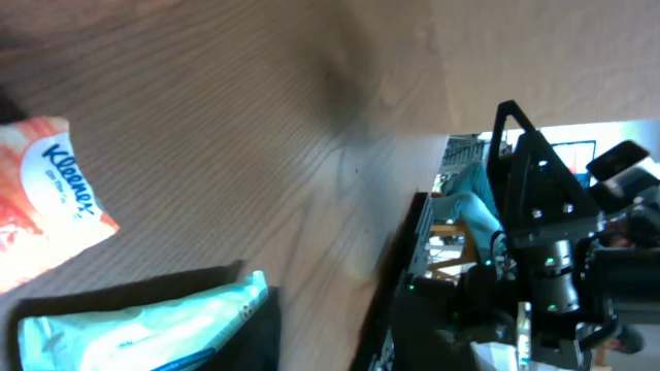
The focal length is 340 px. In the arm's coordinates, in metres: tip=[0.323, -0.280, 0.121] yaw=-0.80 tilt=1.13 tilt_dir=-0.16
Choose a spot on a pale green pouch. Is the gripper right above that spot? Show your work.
Pale green pouch: at (161, 336)
Where the gripper would land: (101, 268)
Offset right in the picture ~ 0.020 m
Offset up in the picture ~ -0.033 m
Picture right, in the arm's axes = (cos(yaw), sin(yaw)) = (cos(-0.80), sin(-0.80)) = (0.697, -0.717)
Picture up, in the arm's axes = (-sin(yaw), cos(yaw)) = (0.717, 0.697)
Move = offset right * picture right + offset up * picture up = 0.020 * (0.697, -0.717) + (-0.033) * (0.717, 0.697) = (-0.010, -0.037) m
Target = tip + move = (0.323, -0.280) + (-0.010, -0.037) = (0.313, -0.317) m
Distance to move = sqrt((-0.010)**2 + (-0.037)**2) = 0.038 m
Lined up (within 0.02 m)? 0.038 >= 0.02, so no
